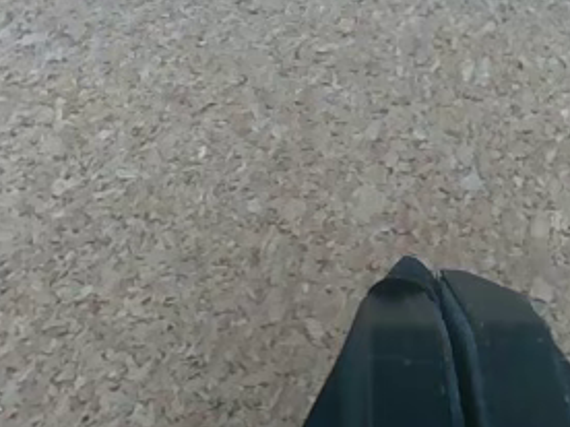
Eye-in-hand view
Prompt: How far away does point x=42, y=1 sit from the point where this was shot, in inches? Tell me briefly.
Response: Point x=42, y=1 has a depth from the camera of 6.5 inches.

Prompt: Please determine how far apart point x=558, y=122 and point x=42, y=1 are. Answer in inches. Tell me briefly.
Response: The real-world distance between point x=558, y=122 and point x=42, y=1 is approximately 4.0 inches.

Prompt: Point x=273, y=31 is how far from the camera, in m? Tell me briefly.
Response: Point x=273, y=31 lies at roughly 0.152 meters from the camera.

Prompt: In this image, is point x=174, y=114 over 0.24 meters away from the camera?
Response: No

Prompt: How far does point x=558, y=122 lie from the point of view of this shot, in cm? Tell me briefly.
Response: From the lens, point x=558, y=122 is about 13.0 centimeters away.

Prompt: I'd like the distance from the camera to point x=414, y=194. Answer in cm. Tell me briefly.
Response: Relative to the camera, point x=414, y=194 sits at a depth of 12.2 centimeters.

